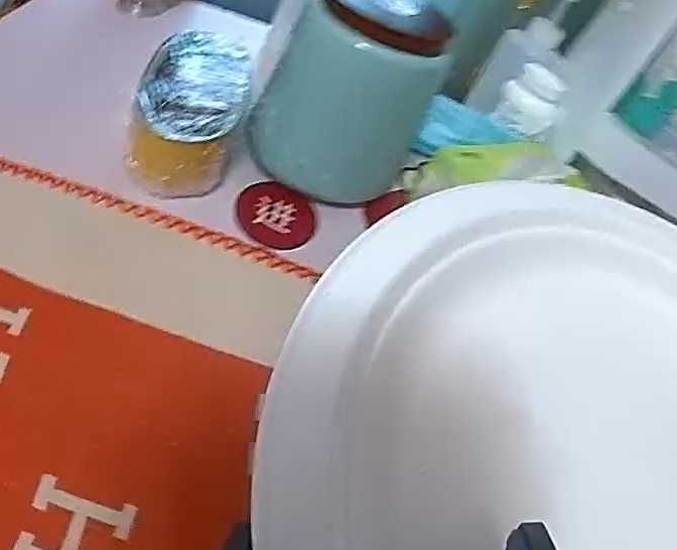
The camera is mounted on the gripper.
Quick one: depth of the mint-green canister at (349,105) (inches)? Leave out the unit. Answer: 14.7
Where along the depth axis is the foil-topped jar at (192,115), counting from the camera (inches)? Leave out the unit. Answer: 14.5
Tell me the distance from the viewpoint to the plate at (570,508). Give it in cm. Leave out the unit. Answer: 15.0
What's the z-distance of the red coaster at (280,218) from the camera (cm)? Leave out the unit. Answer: 40.4
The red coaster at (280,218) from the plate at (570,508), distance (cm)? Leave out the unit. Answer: 29.0
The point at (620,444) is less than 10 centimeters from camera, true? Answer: no
